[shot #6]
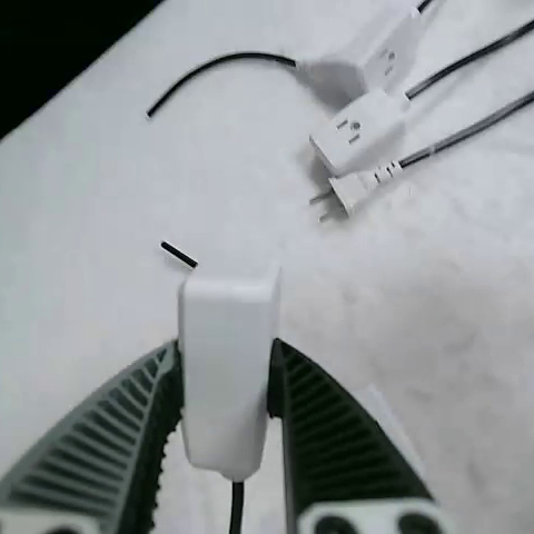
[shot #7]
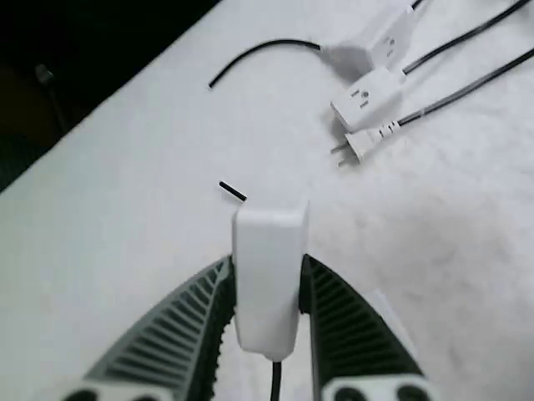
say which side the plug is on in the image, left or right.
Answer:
right
